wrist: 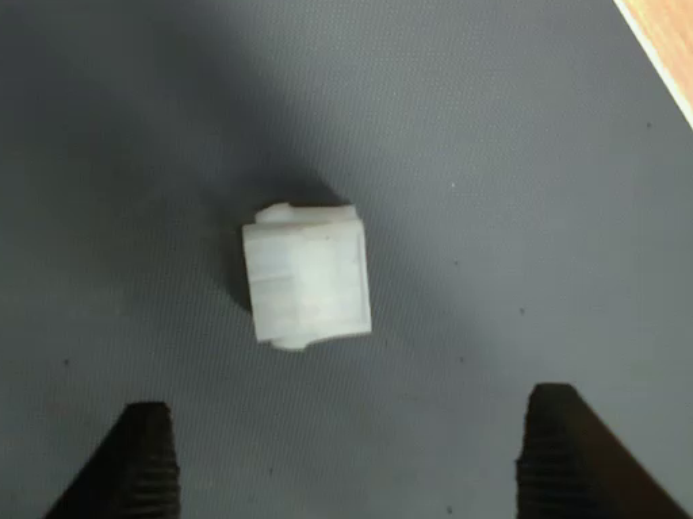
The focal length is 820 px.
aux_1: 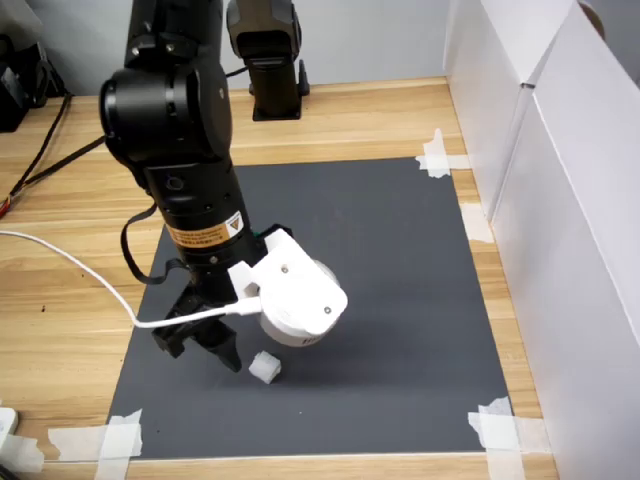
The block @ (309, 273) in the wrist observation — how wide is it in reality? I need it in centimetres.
2.4 centimetres.
